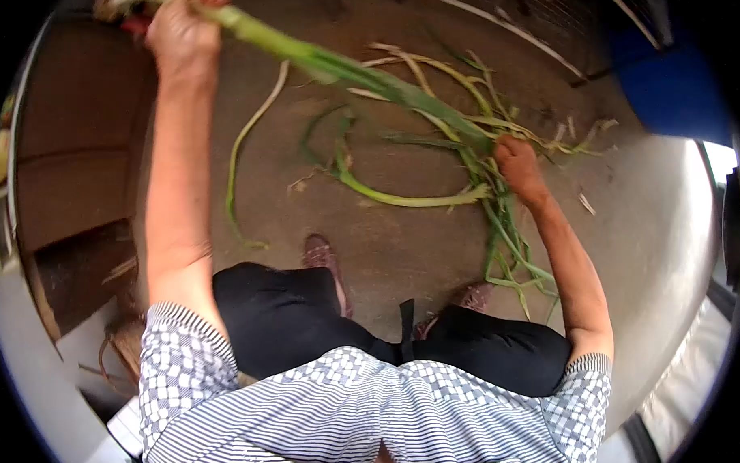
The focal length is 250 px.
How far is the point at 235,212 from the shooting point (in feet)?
1.96

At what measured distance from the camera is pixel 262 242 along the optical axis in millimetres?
602

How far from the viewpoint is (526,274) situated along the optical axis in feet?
1.68

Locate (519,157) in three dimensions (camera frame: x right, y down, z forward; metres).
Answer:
(0.196, -0.095, 0.274)

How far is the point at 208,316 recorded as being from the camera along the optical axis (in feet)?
0.56

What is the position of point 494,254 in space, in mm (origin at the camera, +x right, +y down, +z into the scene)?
(284, 53, 520)

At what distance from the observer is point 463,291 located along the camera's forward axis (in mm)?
553

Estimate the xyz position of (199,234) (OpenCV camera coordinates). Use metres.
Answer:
(-0.166, 0.002, 0.203)

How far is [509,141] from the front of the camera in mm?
294

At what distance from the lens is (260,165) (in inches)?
21.95

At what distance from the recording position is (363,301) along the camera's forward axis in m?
0.60

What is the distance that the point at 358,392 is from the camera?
21.3cm
